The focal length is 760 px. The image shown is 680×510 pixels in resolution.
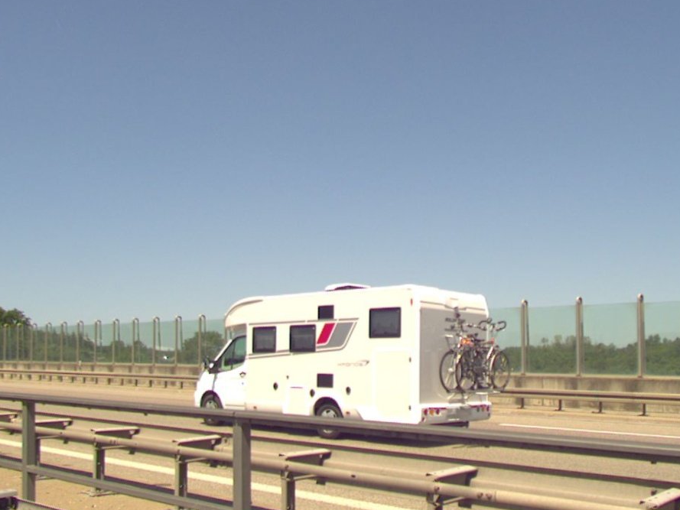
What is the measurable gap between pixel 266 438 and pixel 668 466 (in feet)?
23.6

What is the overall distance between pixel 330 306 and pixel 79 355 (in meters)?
35.4

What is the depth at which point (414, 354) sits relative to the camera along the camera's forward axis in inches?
512

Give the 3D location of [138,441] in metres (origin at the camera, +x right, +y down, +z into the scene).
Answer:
(-1.95, 1.76, 7.30)

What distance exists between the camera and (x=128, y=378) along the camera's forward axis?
39.6 meters

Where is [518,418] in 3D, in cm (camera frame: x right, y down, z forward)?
(275, 244, 1150)

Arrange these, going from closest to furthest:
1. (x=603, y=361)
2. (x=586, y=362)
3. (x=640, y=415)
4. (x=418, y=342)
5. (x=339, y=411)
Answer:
(x=603, y=361) < (x=586, y=362) < (x=418, y=342) < (x=339, y=411) < (x=640, y=415)

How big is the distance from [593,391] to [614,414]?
1.65 metres

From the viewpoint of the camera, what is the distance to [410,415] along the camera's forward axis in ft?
42.3

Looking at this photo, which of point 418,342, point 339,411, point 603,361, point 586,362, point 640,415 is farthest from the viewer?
point 640,415

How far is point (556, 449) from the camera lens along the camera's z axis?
13.2m

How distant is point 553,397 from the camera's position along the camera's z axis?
36.6ft

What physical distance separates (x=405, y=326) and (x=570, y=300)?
2.87 meters

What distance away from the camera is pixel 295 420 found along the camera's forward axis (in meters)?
14.9

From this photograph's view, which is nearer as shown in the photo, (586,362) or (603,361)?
(603,361)

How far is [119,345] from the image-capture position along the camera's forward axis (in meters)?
43.2

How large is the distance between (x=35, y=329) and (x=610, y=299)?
147 feet

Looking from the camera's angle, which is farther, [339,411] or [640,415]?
[640,415]

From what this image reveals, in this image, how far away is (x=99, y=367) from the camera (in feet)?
144

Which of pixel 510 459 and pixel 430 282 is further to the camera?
pixel 430 282

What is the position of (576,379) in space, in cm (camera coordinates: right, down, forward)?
(371, 190, 1179)

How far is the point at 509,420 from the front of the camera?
11.6 metres

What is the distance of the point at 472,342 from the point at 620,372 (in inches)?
90.6
